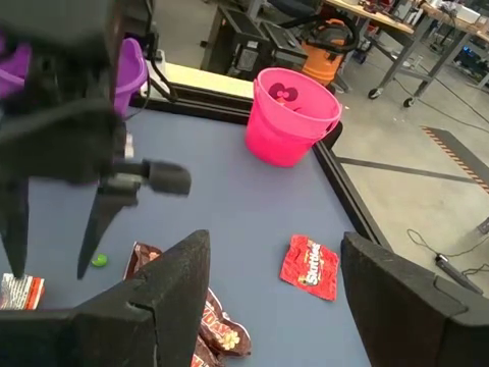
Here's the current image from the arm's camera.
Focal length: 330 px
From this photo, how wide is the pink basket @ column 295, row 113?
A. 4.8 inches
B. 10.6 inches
A
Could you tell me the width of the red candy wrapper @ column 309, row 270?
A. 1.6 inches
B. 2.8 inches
B
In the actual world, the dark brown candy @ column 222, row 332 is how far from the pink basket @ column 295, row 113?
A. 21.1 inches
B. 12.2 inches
B
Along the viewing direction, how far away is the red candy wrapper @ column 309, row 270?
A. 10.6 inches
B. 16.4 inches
B
